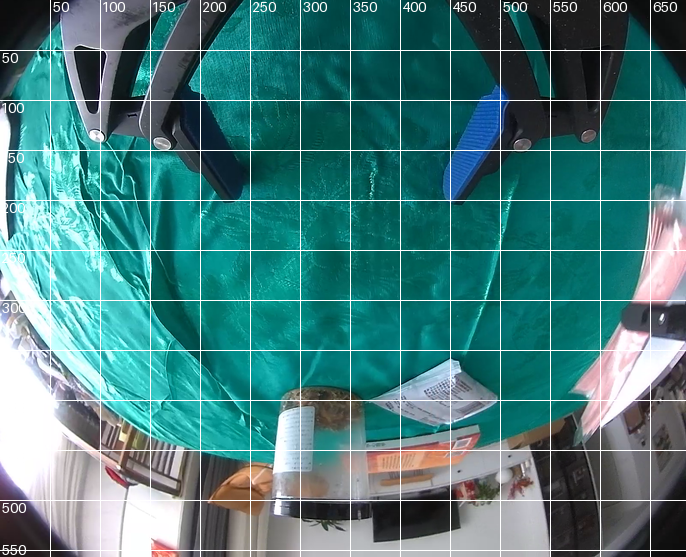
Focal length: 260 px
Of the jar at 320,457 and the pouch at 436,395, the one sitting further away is the pouch.
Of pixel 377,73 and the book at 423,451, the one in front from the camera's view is pixel 377,73.
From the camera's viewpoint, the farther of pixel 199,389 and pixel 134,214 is pixel 199,389.
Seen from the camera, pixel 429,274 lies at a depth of 6 in.
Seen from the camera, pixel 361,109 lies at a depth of 4 in.
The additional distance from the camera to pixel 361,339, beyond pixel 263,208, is 2 in.
